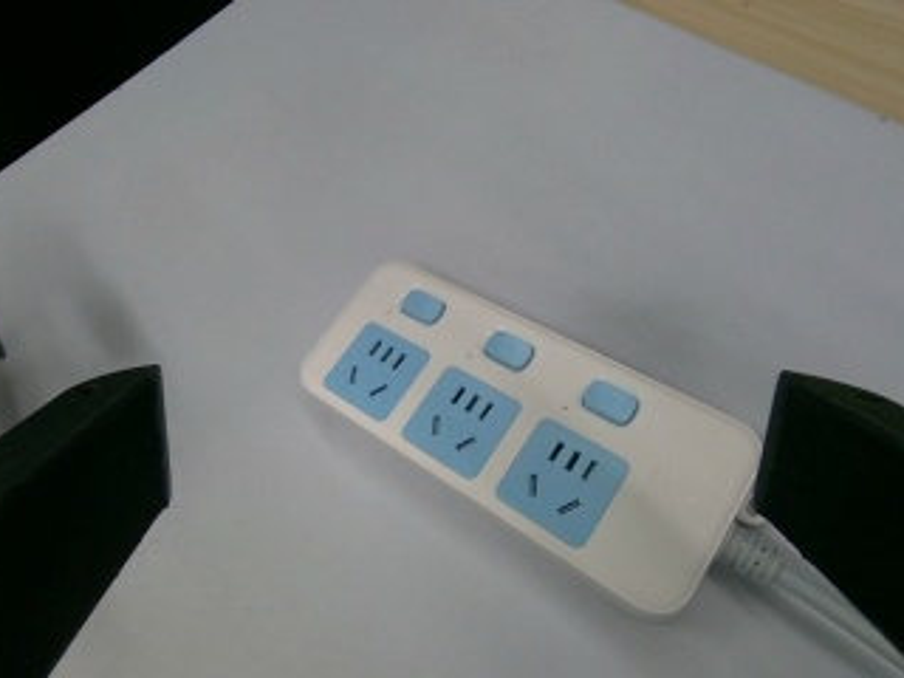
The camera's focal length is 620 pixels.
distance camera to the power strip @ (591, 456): 20.8 centimeters
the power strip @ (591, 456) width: 6.8 centimeters
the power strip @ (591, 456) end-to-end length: 16.3 centimeters
